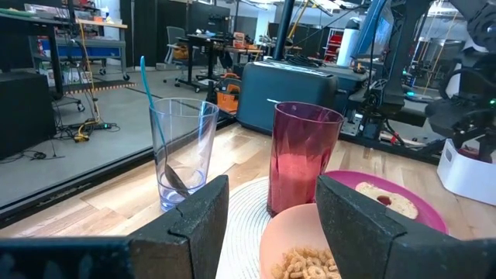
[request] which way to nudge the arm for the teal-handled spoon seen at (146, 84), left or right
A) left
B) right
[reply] A
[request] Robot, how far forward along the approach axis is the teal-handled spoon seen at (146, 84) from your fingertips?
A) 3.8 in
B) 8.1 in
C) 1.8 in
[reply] B
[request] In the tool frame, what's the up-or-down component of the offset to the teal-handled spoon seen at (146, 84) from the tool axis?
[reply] 0.7 in up
